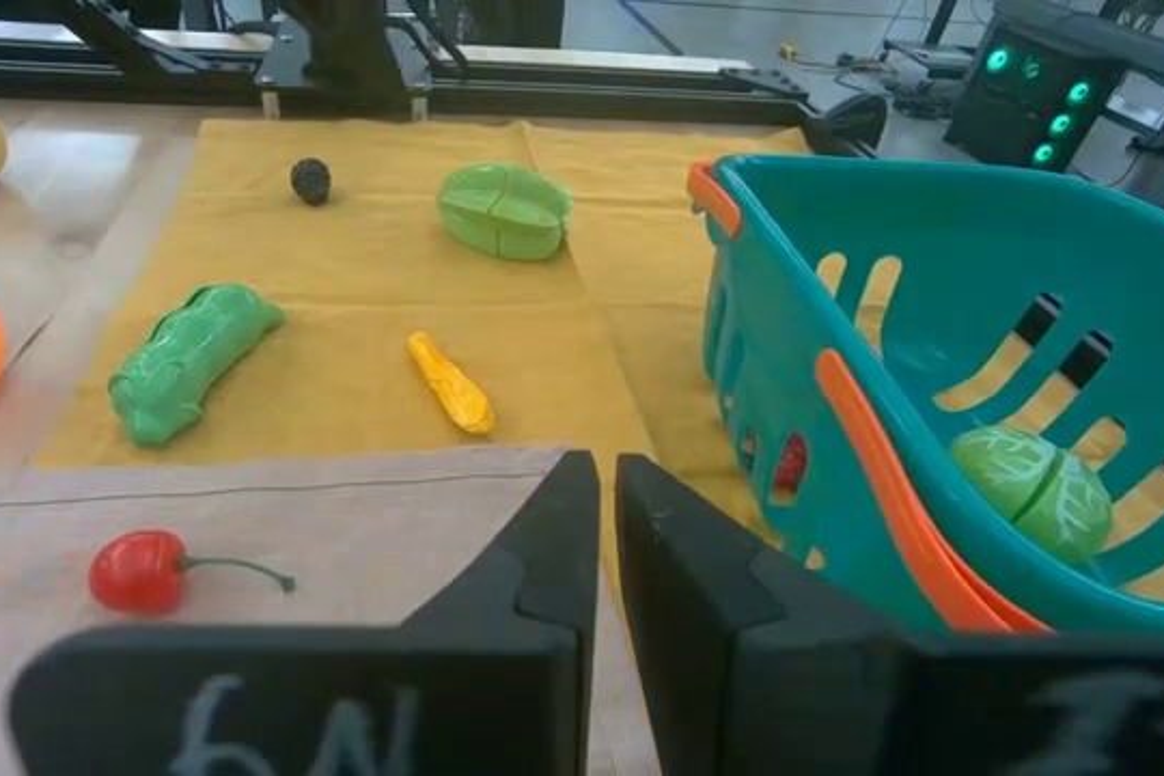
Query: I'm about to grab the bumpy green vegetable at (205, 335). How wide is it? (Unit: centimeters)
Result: Maybe 2.9cm.
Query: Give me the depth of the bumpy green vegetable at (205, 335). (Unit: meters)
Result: The depth is 0.274m.
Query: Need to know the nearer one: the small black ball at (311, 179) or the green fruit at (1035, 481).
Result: The green fruit is nearer.
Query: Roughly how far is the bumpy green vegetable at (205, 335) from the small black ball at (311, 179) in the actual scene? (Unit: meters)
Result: It's about 0.158m.
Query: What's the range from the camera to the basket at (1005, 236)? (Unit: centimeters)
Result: Its depth is about 29.2cm.
